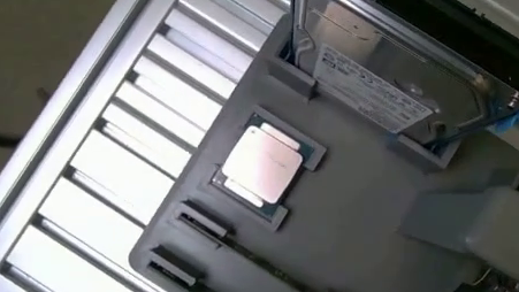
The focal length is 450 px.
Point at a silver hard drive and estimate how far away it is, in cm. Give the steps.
Pixel: (367, 58)
Edge pixels: (294, 11), (477, 127)
Apparent size = √((477 - 294)² + (127 - 11)²) = 217 px
Physical size ≈ 9.6 cm
Distance from the camera = focal length · physical size / apparent size = 450 · 9.6 / 217 = 19.9 cm
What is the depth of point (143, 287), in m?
0.312
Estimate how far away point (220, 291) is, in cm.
30.3
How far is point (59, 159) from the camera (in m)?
0.315
